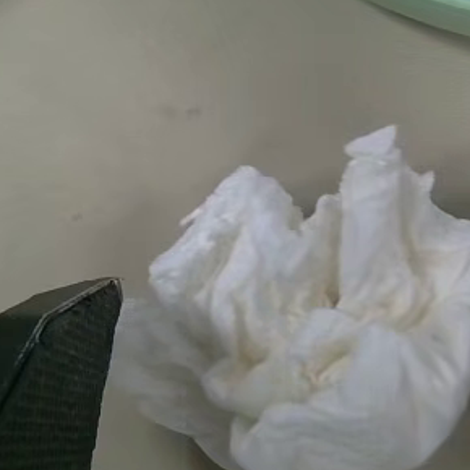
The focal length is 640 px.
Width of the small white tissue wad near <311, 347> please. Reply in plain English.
The small white tissue wad near <311, 347> measures 0.05 metres across.

